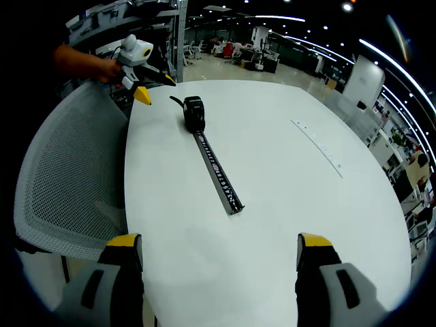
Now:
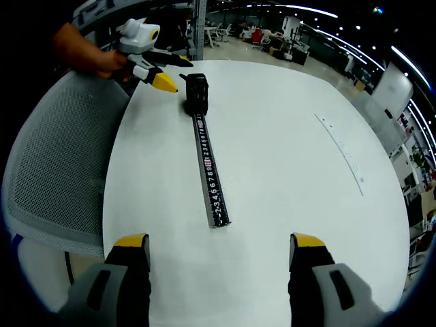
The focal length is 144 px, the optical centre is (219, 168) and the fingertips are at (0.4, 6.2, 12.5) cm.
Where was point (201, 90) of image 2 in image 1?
[200, 111]
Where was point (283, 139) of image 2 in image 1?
[268, 145]
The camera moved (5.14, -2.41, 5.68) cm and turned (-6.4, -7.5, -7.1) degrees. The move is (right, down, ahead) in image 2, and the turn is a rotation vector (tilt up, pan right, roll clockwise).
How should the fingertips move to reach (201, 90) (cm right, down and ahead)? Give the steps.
In image 1: (200, 111)
Lens distortion: significant, but it mostly cancels in the depth
Corrected for the turn = (200, 111) rotated by (6.4, 7.5, 7.1) degrees = (227, 91)
Parallax in x = 227 - 201 = 26 px
Pixels from centre = 227 - 219 = 8 px
Depth = (focal length * move right - pixels from centre * move ahead) / parallax = (144 * 5.14 - 8 * 5.68) / 26 = (740.16 - 45.44) / 26 = 694.72 / 26 = 26.7 cm
Right of the camera ≈ -3.7 cm
Down from the camera ≈ -16.1 cm
From the fingertips = (right, down, depth) - fingertips = (-3.7, -16.1, 26.7) - (0.4, 6.2, 12.5) = (-4.1, -22.3, 14.2) cm
Between the fingers? no
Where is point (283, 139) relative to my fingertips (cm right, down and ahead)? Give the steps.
In image 1: (268, 145)
Lens distortion: too large to triangulate
Depth ≈ 29.4 cm
Right of the camera ≈ 14.1 cm
Down from the camera ≈ -6.3 cm
From the fingertips = (right, down, depth) - fingertips = (14.1, -6.3, 29.4) - (0.4, 6.2, 12.5) = (13.7, -12.5, 16.9) cm
Between the fingers? no
